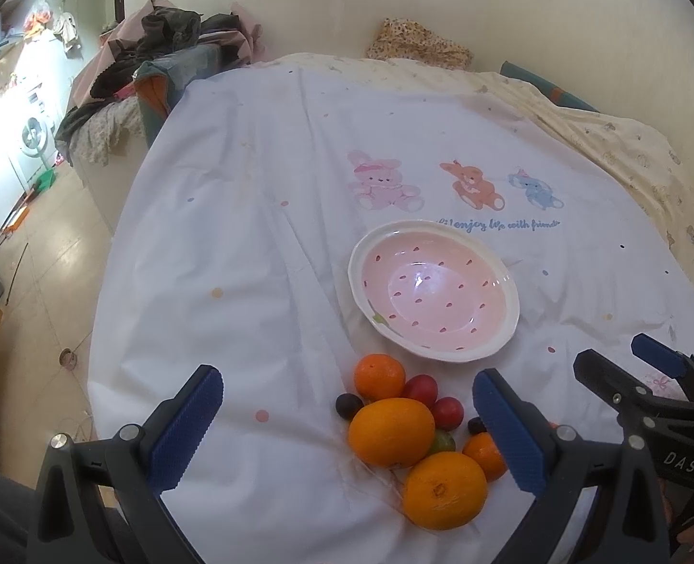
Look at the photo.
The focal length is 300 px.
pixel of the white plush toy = Not in frame
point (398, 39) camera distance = 118.6 cm
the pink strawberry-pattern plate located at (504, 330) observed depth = 27.8 cm
